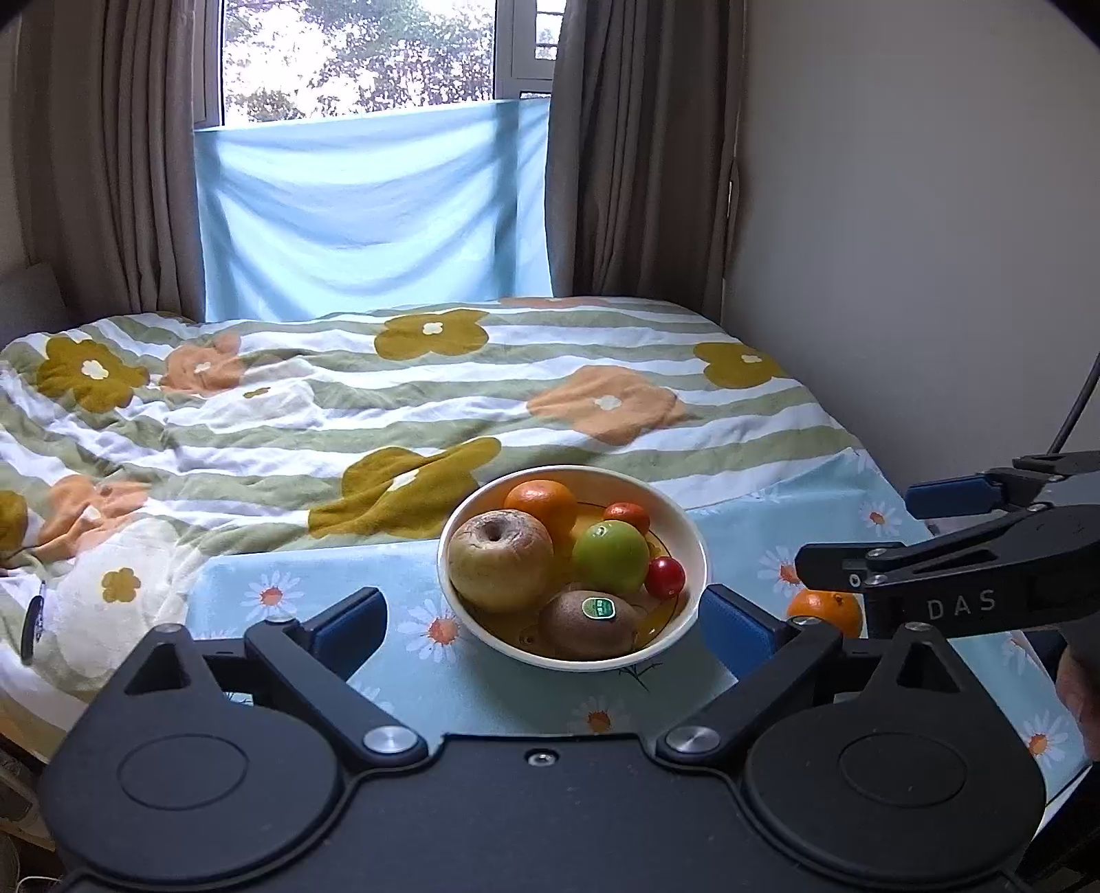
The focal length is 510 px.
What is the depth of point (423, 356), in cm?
107.2
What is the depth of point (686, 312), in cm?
139.7
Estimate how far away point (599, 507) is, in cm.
44.4
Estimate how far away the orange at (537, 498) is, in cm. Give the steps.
Actual size ≈ 5.3 cm
Edges: (517, 485), (574, 522)
Size in the image = √((574 - 517)² + (522 - 485)²) = 68 px
Depth = focal length · actual size / size in the image = 510 · 5.3 / 68 = 39.8 cm
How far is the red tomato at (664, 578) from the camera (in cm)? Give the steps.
Actual size ≈ 3.1 cm
Edges: (659, 599), (671, 558)
Size in the image = √((671 - 659)² + (599 - 558)²) = 43 px
Depth = focal length · actual size / size in the image = 510 · 3.1 / 43 = 36.8 cm
